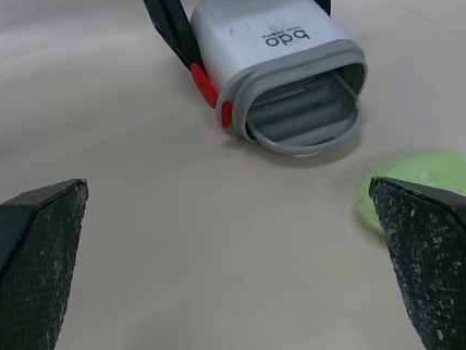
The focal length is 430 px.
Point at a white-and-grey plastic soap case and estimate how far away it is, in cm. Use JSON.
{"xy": [287, 73], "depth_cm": 18.2}
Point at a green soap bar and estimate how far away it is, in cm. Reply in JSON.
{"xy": [450, 171], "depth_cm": 15.2}
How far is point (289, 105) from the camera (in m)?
0.20
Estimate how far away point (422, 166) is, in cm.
15.5
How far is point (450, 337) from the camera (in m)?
0.07
